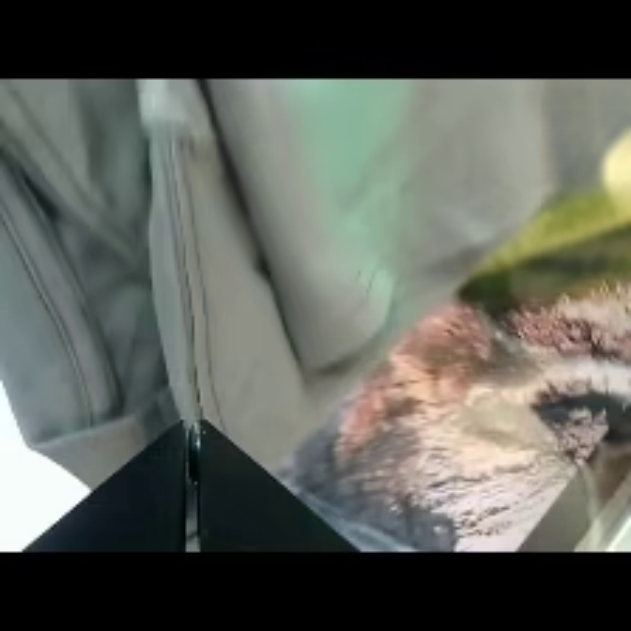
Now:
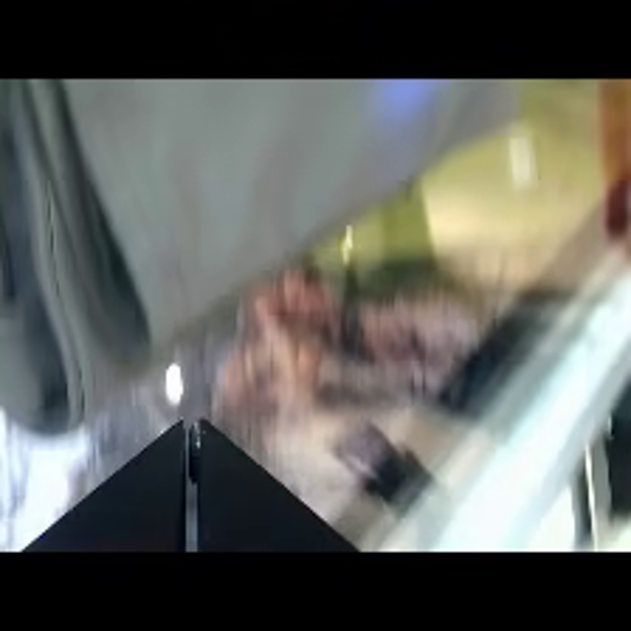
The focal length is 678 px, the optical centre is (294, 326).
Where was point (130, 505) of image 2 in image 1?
on the gripper
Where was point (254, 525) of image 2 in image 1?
on the gripper
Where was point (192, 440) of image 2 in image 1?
on the gripper
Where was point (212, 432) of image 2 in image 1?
on the gripper
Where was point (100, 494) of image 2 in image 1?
on the gripper
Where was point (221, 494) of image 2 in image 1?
on the gripper
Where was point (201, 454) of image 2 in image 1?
on the gripper
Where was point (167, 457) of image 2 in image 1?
on the gripper
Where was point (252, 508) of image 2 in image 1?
on the gripper
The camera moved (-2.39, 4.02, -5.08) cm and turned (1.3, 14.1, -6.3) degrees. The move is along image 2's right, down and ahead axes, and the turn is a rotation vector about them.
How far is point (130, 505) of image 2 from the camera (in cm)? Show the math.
In image 1: it moves with the camera, so can't triangulate
Estimated depth ≈ 11.3 cm
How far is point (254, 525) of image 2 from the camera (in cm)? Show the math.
In image 1: it moves with the camera, so can't triangulate
Estimated depth ≈ 10.7 cm
